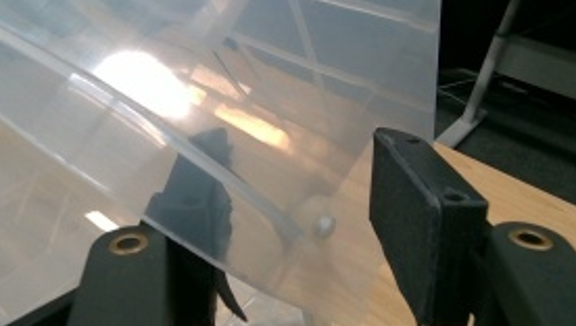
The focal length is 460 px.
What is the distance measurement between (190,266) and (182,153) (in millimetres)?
19

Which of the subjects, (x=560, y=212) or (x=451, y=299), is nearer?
(x=451, y=299)

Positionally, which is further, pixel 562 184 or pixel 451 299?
pixel 562 184

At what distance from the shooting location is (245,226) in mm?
81

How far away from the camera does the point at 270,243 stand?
3.46 inches

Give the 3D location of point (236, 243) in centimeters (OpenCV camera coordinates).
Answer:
(-0.9, 1.4, 8.0)

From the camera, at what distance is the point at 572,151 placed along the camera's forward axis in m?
1.734

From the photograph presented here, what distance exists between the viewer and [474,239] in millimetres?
76

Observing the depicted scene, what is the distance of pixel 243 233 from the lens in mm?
81

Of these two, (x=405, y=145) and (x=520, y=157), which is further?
(x=520, y=157)

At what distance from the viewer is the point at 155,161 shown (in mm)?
76

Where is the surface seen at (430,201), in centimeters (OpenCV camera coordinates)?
(2.3, 0.6, 7.6)

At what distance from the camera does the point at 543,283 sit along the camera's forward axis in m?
0.064

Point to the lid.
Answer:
[134, 38]

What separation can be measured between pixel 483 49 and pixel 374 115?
1.980 meters

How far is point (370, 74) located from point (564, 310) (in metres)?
0.120

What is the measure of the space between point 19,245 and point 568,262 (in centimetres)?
37.5

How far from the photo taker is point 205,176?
76 millimetres
